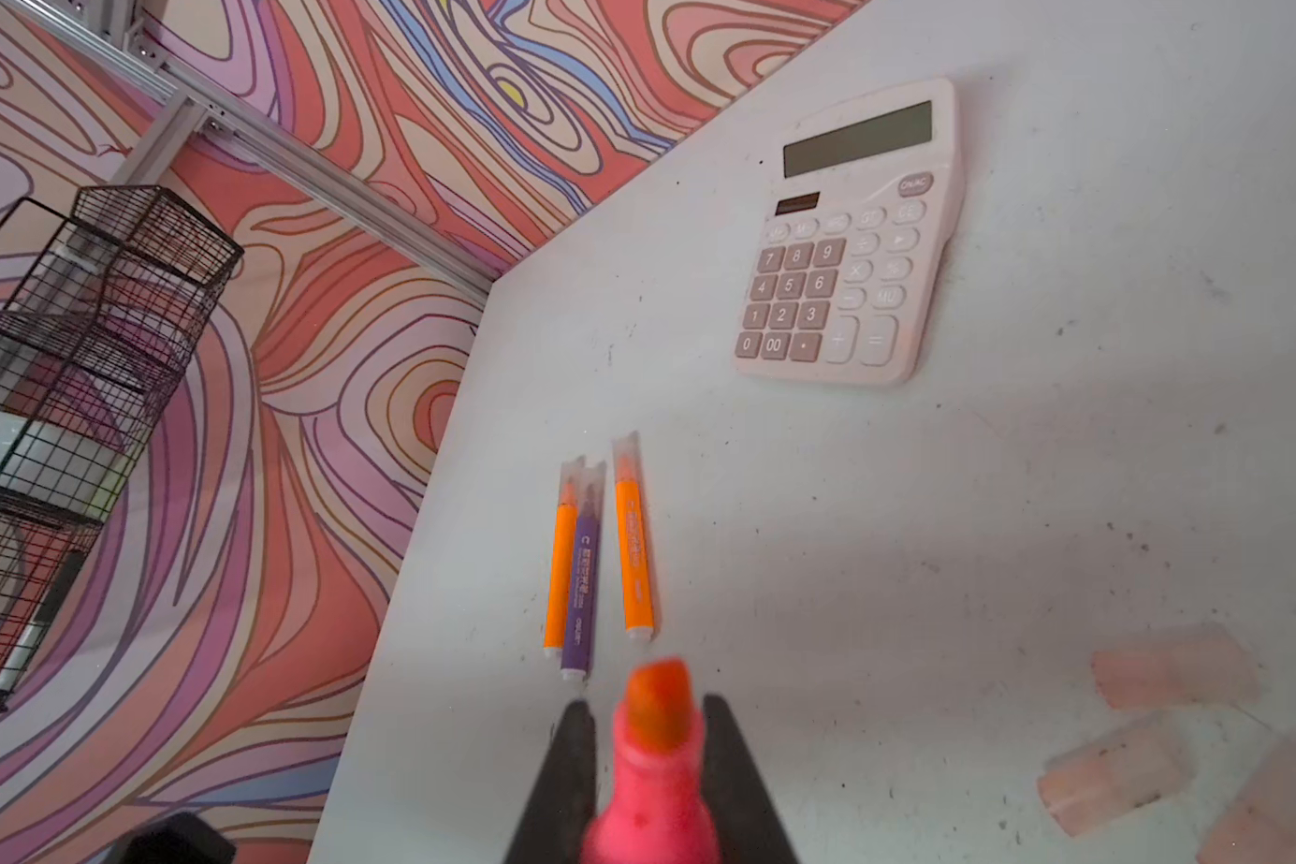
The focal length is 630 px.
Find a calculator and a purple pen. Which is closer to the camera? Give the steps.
Calculator: at (869, 190), depth ≈ 33.4 cm
Purple pen: at (582, 592), depth ≈ 40.1 cm
Depths: 33.4 < 40.1
Answer: calculator
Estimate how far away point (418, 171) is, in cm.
75.3
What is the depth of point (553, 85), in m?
0.620
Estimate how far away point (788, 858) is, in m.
0.063
